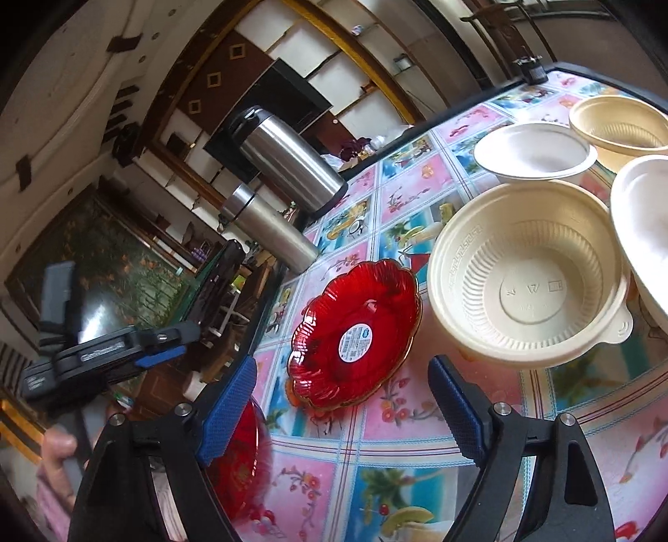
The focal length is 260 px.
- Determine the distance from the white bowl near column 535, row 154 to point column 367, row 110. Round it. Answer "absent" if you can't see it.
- 2.3 m
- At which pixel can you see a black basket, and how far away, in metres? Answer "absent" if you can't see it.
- absent
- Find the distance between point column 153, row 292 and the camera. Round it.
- 2.6 m
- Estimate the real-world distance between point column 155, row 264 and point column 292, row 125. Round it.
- 2.4 m
